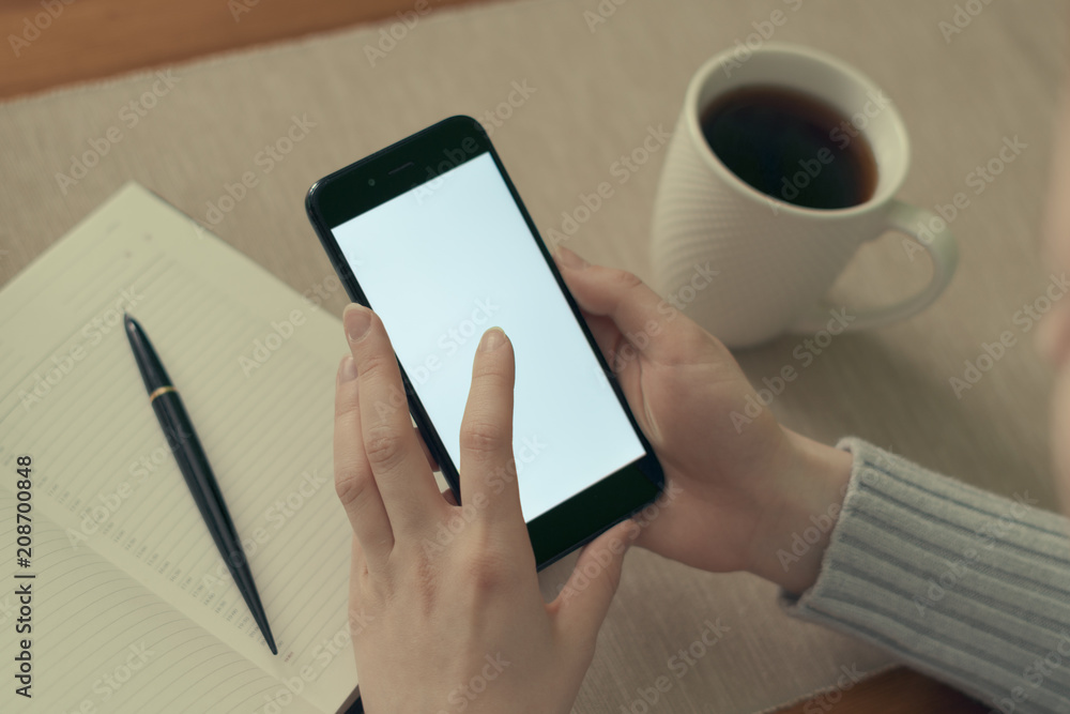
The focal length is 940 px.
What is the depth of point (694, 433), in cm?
35.4
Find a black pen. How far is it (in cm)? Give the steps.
Location: (194, 470)
Endpoints: (123, 313), (277, 653)
Apparent size = √((277 − 123)² + (653 − 313)²) = 373 px
Real size ≈ 13.0 cm
Distance from the camera = focal length × real size ÷ apparent size = 940 × 13.0 ÷ 373 = 32.8 cm
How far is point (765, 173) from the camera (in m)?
0.35
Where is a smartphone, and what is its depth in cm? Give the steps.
Location: (475, 283)
Endpoints: (376, 154), (613, 523)
Apparent size = √((613 − 376)² + (523 − 154)²) = 439 px
Real size ≈ 16.0 cm
Distance from the camera = focal length × real size ÷ apparent size = 940 × 16.0 ÷ 439 = 34.3 cm
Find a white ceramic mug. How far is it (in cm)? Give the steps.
Location: (774, 229)
Endpoints: (712, 332), (859, 73)
Apparent size = √((859 − 712)² + (332 − 73)²) = 298 px
Real size ≈ 10.8 cm
Distance from the camera = focal length × real size ÷ apparent size = 940 × 10.8 ÷ 298 = 34.1 cm
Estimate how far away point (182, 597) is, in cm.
30.9
